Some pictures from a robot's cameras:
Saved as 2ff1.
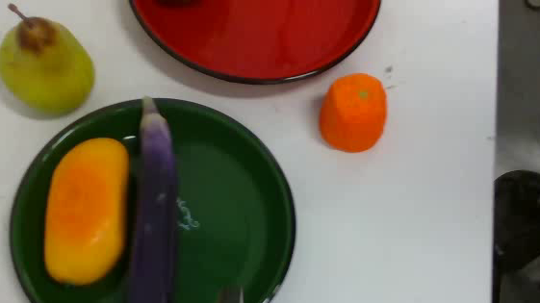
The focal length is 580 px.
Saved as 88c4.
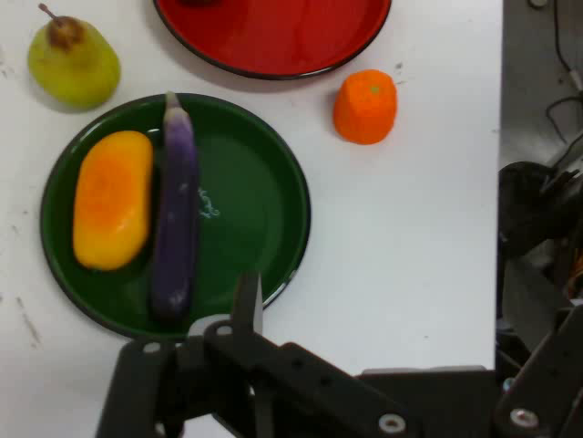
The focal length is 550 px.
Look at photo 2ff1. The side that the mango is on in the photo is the left.
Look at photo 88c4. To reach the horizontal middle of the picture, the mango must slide right.
